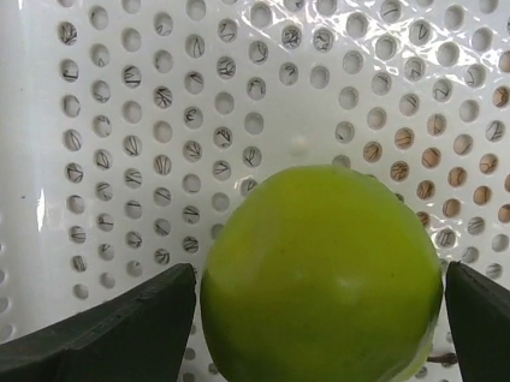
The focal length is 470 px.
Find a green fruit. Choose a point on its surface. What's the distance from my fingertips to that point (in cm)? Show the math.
Where the fingertips would meet: at (319, 275), depth: about 14.9 cm
Green fruit: at (321, 286), depth: about 11.9 cm
Ahead = object depth - fingertip depth = 11.9 - 14.9 = -3.0 cm
Right of the fingertips: about 0.1 cm
Down from the fingertips: about -0.1 cm
Straight-line distance = sqrt(ahead^2 + right^2 + down^2) = sqrt((-3.0)^2 + 0.1^2 + (-0.1)^2) = 3.0 cm
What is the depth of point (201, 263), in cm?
18.1
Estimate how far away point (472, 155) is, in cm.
17.0
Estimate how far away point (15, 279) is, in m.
0.173
